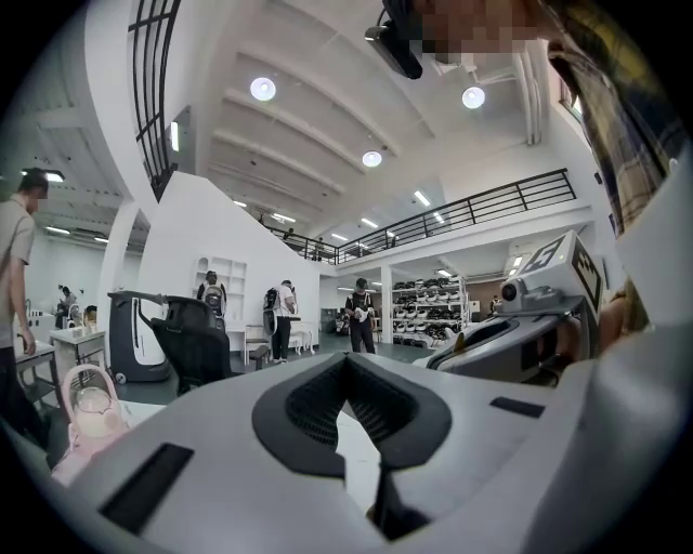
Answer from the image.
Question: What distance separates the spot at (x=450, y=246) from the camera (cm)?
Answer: 351.2cm

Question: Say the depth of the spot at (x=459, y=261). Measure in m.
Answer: 4.369m

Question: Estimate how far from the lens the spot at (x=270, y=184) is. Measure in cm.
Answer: 555.3cm

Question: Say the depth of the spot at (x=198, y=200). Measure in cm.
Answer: 246.2cm

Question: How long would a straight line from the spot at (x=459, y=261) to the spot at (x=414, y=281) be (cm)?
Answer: 171.2cm

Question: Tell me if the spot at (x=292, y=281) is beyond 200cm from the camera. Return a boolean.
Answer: true

